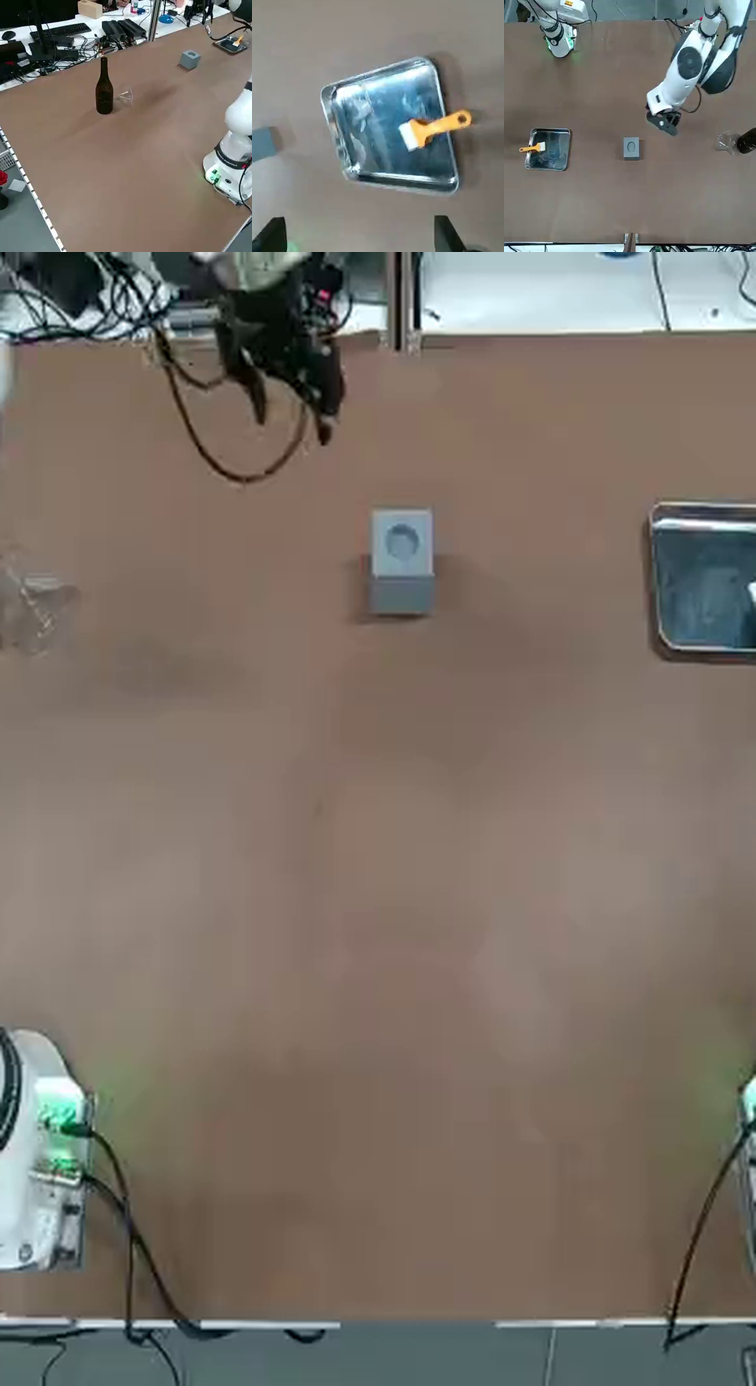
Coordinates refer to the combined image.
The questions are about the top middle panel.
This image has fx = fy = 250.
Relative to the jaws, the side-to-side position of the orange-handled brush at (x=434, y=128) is 89 mm to the right.
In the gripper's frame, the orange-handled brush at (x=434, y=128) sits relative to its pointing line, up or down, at 33 mm up.
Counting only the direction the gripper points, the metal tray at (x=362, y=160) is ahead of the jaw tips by 357 mm.
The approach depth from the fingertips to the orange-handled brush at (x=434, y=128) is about 202 mm.
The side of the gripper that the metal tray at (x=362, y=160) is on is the left.
